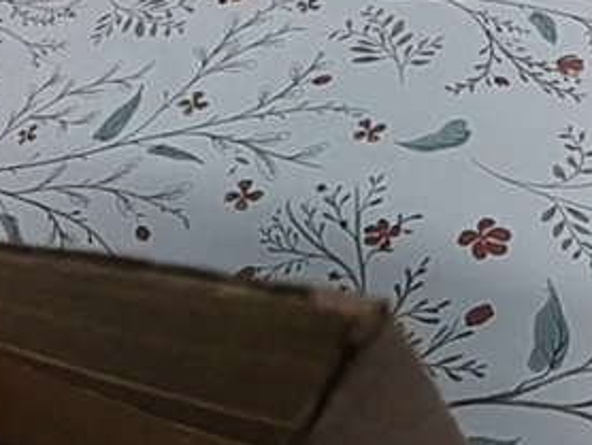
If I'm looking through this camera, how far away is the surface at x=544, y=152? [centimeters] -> 25.6
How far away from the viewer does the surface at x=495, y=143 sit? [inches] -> 10.4
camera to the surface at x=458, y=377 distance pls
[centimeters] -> 21.4
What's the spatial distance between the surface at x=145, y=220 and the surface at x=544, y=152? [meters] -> 0.155
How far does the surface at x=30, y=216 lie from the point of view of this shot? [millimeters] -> 302
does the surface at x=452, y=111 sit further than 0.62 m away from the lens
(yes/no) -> No.
